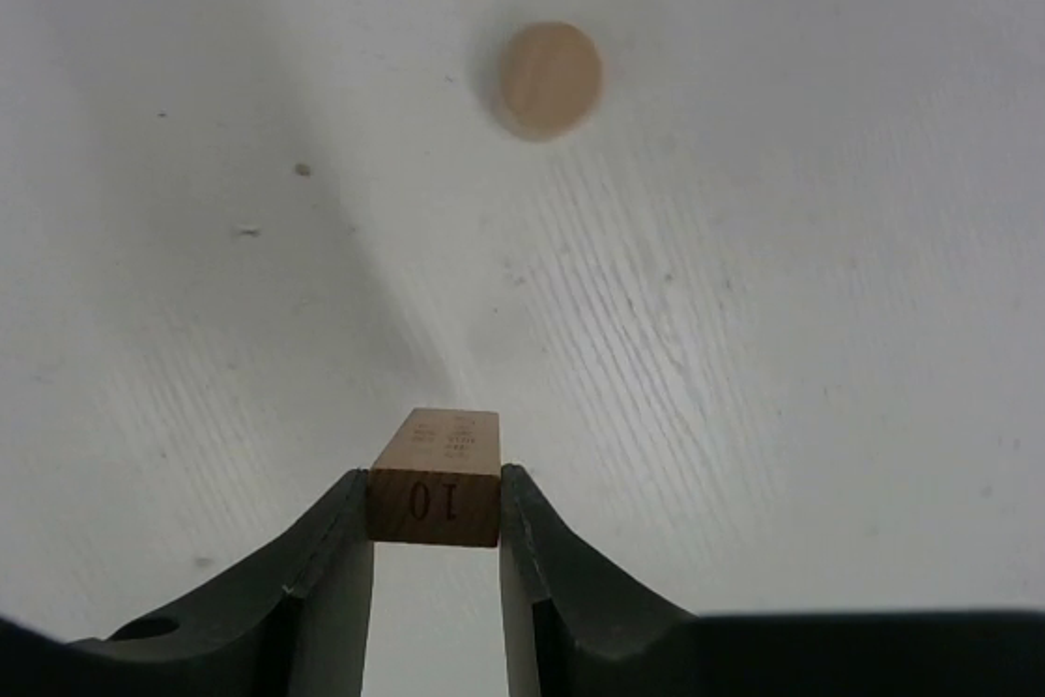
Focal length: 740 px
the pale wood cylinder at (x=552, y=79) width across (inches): 1.2
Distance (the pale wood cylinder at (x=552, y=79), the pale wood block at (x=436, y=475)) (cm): 13.1
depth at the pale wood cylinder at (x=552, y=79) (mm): 208
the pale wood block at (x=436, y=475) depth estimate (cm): 13.3
